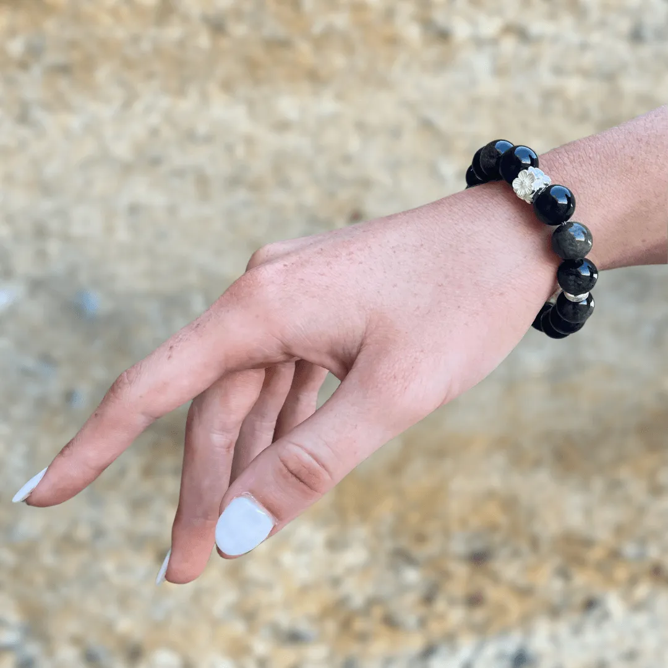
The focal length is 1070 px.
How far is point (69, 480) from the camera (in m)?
0.329
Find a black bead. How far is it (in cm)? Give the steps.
Pixel: (572, 240)
Opposite edges: (552, 247), (590, 234)
Size in the image = sqrt((590 - 552)^2 + (247 - 234)^2) = 40 px
Physical size: about 1.2 cm
Depth = focal length * physical size / size in the image = 1070 * 1.2 / 40 = 32.1 cm
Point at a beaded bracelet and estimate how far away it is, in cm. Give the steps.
Pixel: (562, 236)
Opposite edges: (502, 139), (584, 325)
Size in the image = sqrt((584 - 502)^2 + (325 - 139)^2) = 203 px
Physical size: about 6.2 cm
Depth = focal length * physical size / size in the image = 1070 * 6.2 / 203 = 32.7 cm
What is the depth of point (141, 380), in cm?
32.4
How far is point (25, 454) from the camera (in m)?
0.424
